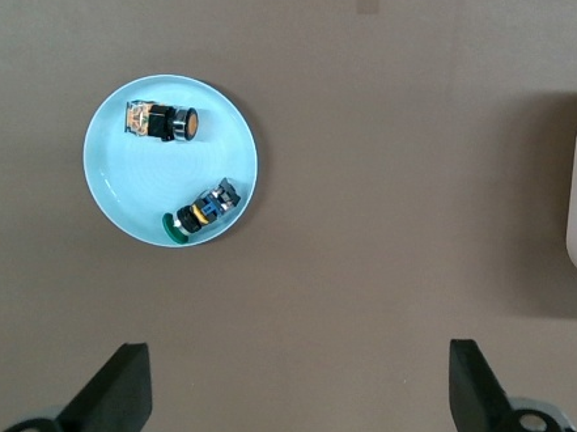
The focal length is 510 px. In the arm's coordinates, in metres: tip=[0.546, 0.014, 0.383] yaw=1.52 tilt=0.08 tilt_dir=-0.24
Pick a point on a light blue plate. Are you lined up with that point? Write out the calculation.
Light blue plate: at (140, 178)
Going straight down, the gripper lands at: (331, 154)
Gap right in the picture ≈ -0.209 m
Gap up in the picture ≈ -0.023 m
Picture right, in the arm's axes = (cos(yaw), sin(yaw)) = (cos(1.52), sin(1.52)) = (0.051, 0.999)
Picture up, in the arm's axes = (-sin(yaw), cos(yaw)) = (-0.999, 0.051)
Move = gap right × picture right + gap up × picture up = -0.209 × (0.051, 0.999) + (-0.023) × (-0.999, 0.051) = (0.012, -0.210) m
Goal = tip + move = (0.546, 0.014) + (0.012, -0.210) = (0.558, -0.196) m
Length of the move = √(0.012² + (-0.210)²) = 0.210 m
Lined up (within 0.02 m)? 0.210 ≥ 0.02, so no
